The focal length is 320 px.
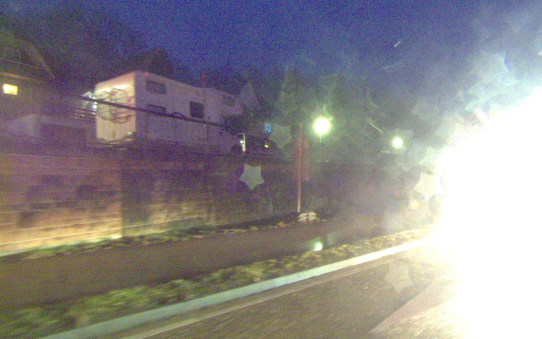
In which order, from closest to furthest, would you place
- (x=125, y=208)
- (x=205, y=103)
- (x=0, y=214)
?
(x=0, y=214), (x=125, y=208), (x=205, y=103)

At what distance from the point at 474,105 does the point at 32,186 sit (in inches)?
897

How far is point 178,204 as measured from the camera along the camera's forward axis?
329 inches

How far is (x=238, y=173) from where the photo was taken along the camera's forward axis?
1060 centimetres

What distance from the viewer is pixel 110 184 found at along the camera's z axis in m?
6.87

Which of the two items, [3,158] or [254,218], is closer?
[3,158]

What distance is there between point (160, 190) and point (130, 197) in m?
0.81

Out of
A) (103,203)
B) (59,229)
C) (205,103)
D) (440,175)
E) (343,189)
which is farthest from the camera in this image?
(440,175)

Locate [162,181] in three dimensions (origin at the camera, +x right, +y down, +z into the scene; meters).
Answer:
(-2.69, 0.28, 8.02)

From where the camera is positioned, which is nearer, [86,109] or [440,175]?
[86,109]

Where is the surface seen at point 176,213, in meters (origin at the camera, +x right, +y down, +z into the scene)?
(-2.42, 1.10, 8.28)

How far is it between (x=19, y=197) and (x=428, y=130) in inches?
2645

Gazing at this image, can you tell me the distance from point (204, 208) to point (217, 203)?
520mm

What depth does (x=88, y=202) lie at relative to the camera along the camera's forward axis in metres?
6.46

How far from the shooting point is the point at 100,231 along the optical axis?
6629 mm

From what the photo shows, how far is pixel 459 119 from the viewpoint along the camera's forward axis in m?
20.9

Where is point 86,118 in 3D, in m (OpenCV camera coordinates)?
(-3.80, -1.02, 6.73)

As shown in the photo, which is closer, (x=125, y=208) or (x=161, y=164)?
(x=125, y=208)

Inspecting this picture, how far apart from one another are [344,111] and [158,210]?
60212 millimetres

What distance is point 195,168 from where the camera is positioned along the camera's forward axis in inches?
354

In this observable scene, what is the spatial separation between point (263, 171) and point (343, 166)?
8.68 metres

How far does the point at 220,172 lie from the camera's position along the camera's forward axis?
9907mm

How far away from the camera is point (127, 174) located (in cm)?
727
